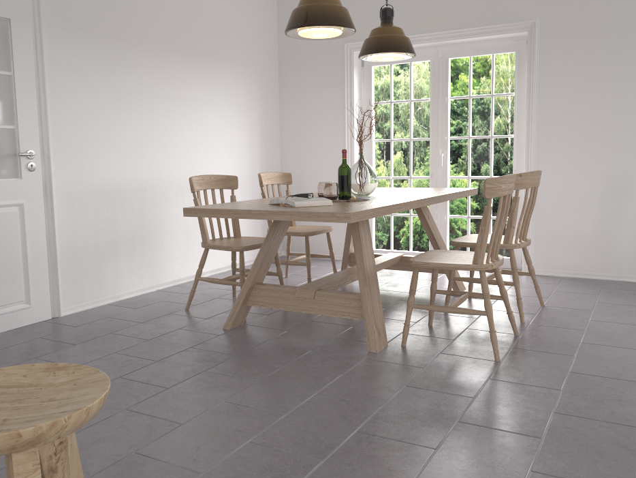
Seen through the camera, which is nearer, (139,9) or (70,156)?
(70,156)

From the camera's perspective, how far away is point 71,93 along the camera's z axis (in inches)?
155

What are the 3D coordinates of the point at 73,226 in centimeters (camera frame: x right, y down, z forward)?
(-163, -8, 400)

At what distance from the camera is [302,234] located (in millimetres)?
4475

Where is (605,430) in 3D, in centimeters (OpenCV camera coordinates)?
(104, 69, 222)

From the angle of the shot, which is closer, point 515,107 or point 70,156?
point 70,156

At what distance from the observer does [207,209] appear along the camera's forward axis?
3.16 metres

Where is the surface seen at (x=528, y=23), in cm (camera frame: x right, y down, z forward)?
(171, -175, 492)

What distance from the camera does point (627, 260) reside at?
4785 mm

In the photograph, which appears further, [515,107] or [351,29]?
[515,107]

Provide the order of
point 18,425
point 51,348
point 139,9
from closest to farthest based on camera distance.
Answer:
point 18,425
point 51,348
point 139,9

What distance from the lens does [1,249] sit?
11.7 ft

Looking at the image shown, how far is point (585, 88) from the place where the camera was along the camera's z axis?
477 centimetres

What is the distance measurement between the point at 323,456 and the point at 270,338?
4.56 feet

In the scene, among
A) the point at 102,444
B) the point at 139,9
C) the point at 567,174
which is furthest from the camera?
the point at 567,174

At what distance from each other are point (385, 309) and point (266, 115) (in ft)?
8.98

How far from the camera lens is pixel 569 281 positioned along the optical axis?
480 centimetres

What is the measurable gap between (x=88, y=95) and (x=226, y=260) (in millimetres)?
1990

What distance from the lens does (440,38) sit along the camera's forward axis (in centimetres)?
529

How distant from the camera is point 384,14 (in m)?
4.24

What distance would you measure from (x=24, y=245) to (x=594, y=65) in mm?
4327

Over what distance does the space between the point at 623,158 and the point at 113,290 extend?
3982 mm

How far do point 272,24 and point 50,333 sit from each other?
377 cm
